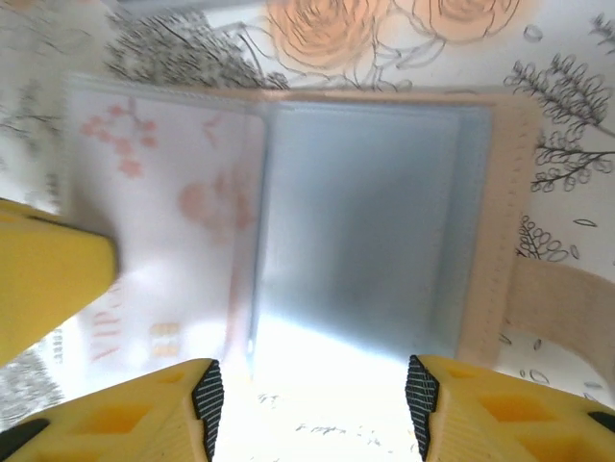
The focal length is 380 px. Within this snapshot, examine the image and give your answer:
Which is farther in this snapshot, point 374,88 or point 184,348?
point 184,348

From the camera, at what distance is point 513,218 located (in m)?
0.102

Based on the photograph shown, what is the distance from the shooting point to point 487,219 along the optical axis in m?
0.103

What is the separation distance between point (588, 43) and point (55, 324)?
15.1 cm

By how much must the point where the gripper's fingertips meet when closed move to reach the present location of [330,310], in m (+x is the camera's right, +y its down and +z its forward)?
(0.005, -0.010, 0.029)

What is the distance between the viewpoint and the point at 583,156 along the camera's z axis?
0.095 m

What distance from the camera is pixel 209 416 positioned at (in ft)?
0.290

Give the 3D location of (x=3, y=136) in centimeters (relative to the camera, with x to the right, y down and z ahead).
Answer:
(-14.6, -4.5, 17.6)

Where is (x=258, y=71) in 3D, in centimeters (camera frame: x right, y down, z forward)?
(-1.7, -5.3, 12.5)

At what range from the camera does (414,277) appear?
0.110 m

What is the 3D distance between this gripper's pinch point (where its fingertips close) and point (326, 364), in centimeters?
3.5

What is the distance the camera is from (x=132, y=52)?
0.469 feet

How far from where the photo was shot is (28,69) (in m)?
0.165

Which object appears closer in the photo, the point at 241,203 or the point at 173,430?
the point at 173,430

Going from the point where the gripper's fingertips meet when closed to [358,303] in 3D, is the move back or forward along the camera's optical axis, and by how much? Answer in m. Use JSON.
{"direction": "forward", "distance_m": 0.025}

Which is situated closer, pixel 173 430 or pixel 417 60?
pixel 173 430

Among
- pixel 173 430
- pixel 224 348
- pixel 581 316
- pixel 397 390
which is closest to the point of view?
pixel 173 430

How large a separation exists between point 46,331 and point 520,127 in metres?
0.133

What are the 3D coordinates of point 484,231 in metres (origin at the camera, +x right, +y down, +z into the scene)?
(0.048, 0.000, 0.104)

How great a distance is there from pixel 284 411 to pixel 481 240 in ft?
0.301

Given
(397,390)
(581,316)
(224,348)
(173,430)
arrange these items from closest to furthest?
(173,430) → (581,316) → (397,390) → (224,348)

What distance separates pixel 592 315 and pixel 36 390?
9.54 inches

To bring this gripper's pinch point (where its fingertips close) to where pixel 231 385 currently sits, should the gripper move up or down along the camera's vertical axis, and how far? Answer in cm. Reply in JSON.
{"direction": "down", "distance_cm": 2.4}

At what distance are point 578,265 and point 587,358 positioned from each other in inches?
0.99

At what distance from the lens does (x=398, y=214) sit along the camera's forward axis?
0.111 metres

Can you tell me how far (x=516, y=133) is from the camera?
100 mm

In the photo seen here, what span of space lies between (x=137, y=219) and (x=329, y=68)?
0.080 metres
